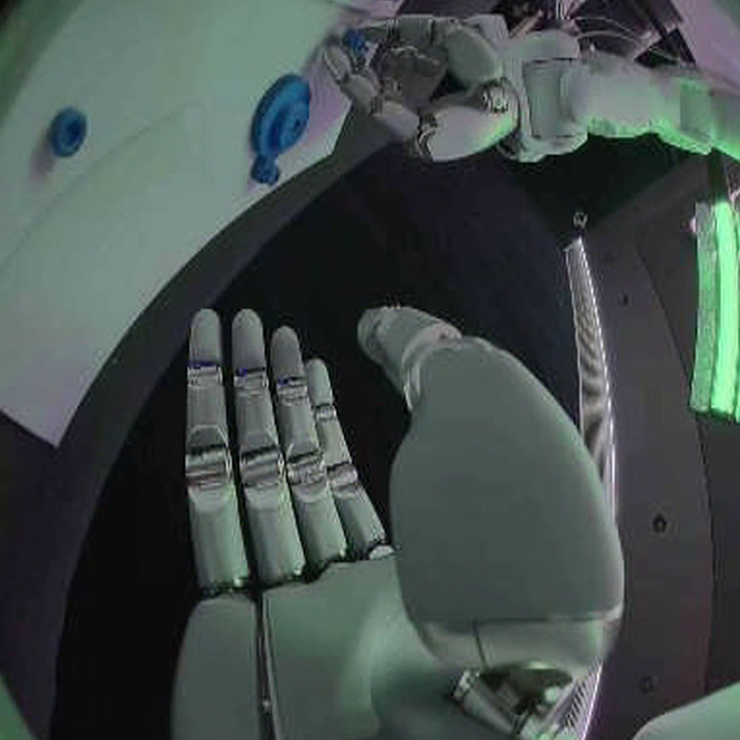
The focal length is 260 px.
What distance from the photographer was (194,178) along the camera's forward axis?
0.138 metres

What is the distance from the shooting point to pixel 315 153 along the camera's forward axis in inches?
11.07

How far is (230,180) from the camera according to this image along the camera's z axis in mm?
175

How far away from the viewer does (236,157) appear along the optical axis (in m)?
0.164

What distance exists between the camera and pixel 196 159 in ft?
0.423

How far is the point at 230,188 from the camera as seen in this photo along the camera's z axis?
18.1 cm

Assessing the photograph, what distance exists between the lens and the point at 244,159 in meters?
0.174

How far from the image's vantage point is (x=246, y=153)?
17.1cm

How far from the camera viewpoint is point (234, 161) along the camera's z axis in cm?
16.5

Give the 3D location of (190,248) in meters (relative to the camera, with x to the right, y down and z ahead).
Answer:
(-0.144, -0.080, 0.174)
